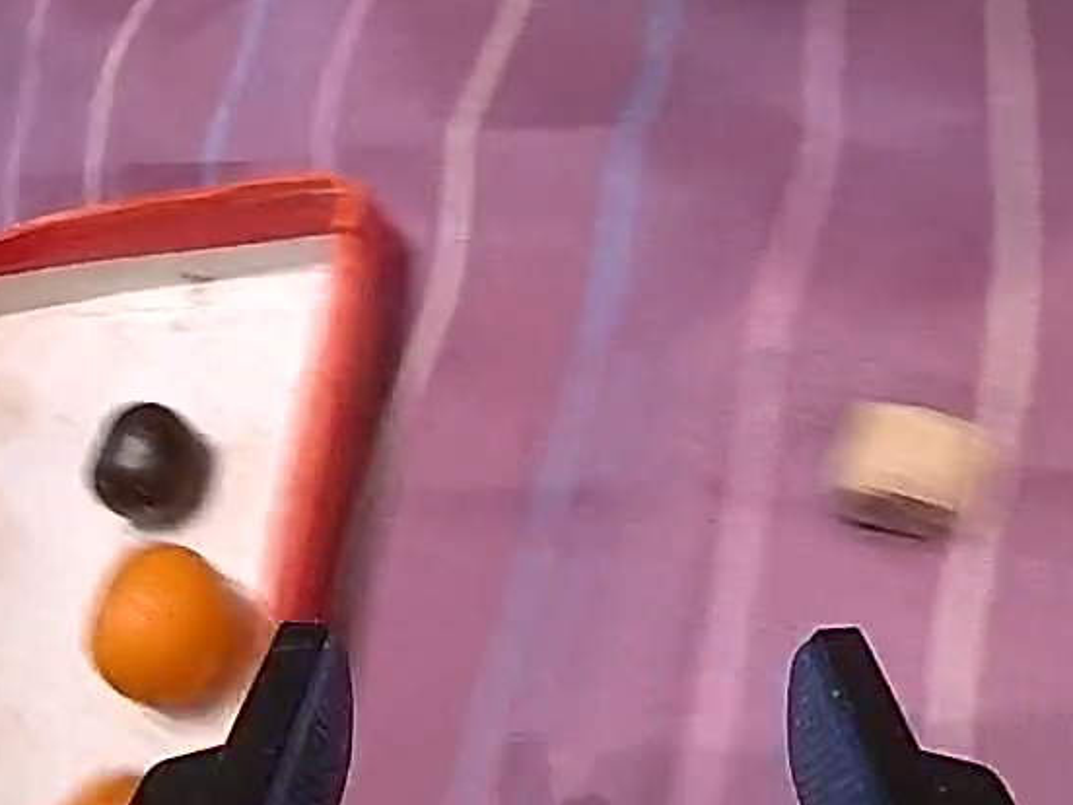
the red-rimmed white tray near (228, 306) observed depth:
11.8 in.
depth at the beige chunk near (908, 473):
7.5 in.
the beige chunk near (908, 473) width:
1.0 in.
